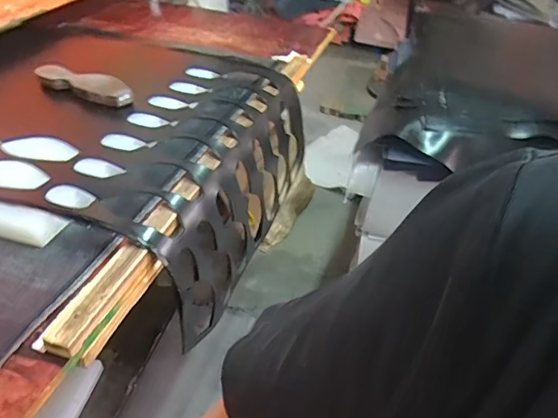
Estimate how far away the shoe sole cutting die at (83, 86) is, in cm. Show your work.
Edges: (34, 73), (133, 97)
True span ≈ 18.3 cm
Apparent span = √((133 − 34)² + (97 − 73)²) = 102 px
Focal length ≈ 470 px
Depth = focal length × true span ÷ apparent span = 470 × 18.3 ÷ 102 = 84.3 cm
